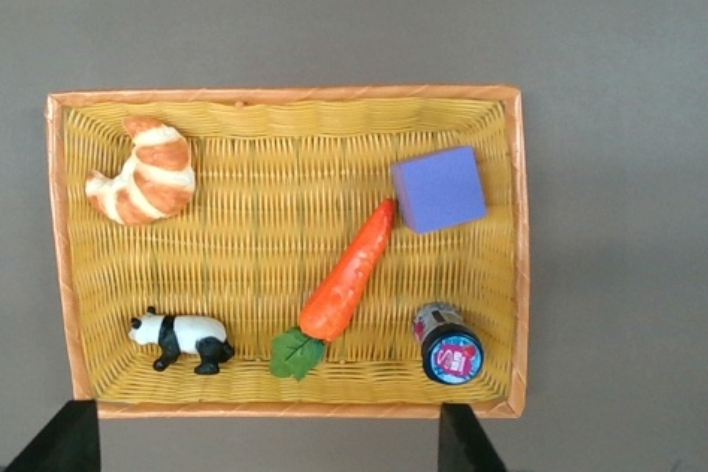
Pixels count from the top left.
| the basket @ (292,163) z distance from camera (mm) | 540 |
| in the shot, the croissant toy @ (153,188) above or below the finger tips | above |
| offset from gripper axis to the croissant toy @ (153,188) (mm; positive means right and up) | [-121, +58] |
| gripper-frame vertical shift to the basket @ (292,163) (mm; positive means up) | +80 |
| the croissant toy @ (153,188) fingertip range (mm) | 364 |
